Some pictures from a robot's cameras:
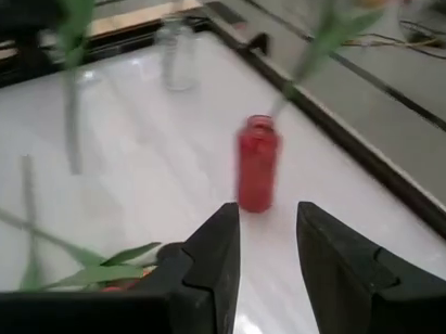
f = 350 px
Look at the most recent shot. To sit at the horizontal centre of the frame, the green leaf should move right.
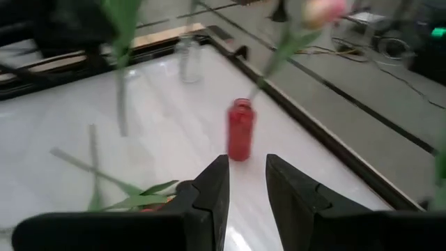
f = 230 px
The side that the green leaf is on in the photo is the left.
